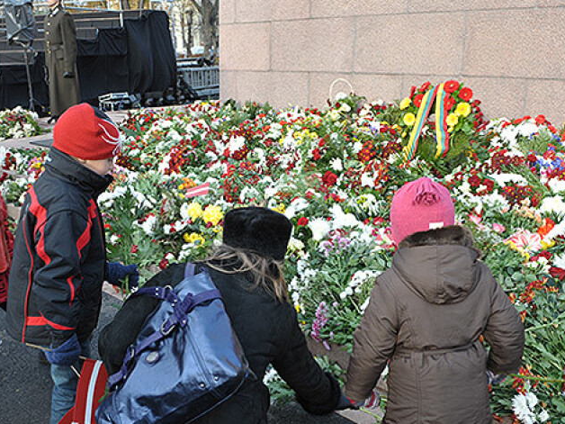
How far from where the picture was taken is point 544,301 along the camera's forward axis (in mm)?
2688

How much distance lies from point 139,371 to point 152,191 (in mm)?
3205

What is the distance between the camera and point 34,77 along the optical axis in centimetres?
1301

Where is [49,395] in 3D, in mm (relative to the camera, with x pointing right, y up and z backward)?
(-1284, -1009, -2982)

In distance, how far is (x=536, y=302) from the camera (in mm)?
2692

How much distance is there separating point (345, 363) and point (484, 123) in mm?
3161

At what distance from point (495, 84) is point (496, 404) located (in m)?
3.67

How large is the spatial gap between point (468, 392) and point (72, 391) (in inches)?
65.6

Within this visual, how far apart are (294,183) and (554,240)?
181 centimetres

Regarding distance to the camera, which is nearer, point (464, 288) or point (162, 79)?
point (464, 288)

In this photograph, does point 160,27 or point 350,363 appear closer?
point 350,363

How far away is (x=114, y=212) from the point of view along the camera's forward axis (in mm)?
4318

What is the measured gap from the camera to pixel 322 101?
22.2 ft

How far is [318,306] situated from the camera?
3.05 metres

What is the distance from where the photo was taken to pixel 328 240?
343 cm

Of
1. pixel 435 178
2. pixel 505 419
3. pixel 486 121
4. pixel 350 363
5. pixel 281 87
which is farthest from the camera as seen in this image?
pixel 281 87

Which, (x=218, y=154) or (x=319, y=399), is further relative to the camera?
(x=218, y=154)

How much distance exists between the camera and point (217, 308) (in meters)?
1.49

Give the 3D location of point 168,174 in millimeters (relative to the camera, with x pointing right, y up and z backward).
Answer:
(-1092, 363, -5209)

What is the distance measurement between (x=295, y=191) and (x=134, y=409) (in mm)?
2775

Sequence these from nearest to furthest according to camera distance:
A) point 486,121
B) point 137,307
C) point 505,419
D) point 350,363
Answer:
point 137,307
point 350,363
point 505,419
point 486,121

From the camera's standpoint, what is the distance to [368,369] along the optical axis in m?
1.86

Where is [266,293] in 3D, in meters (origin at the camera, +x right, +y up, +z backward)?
(-0.05, -0.25, -1.66)
